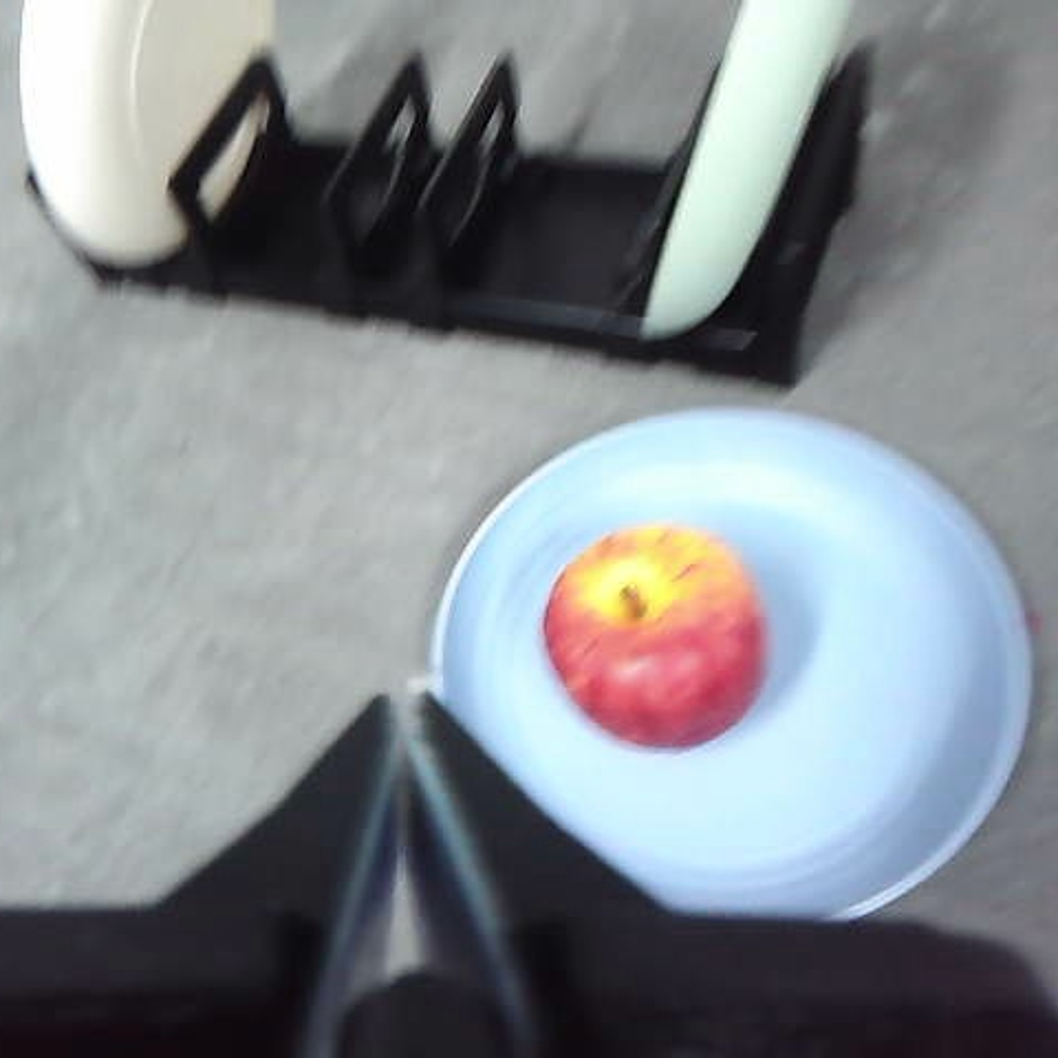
Width of the apple greater than 3.5cm?
A. Yes
B. No
A
How far is the plate at [898, 730] to the apple at [655, 631]?
A. 3.7cm
B. 6.1cm
C. 2.3cm
D. 10.1cm
D
Give the depth of the plate relative to the camera.
A. 34.2cm
B. 21.7cm
A
